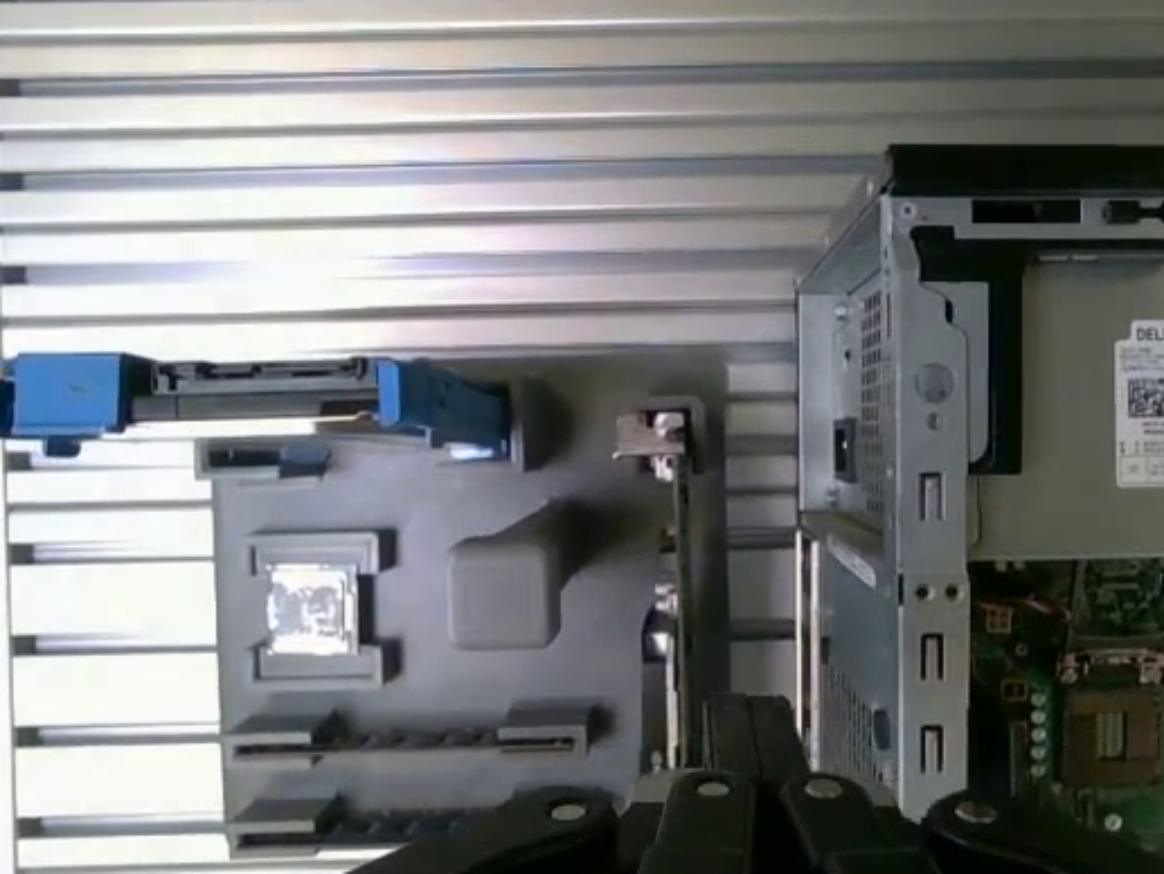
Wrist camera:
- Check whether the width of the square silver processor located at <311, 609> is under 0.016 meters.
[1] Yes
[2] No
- 2
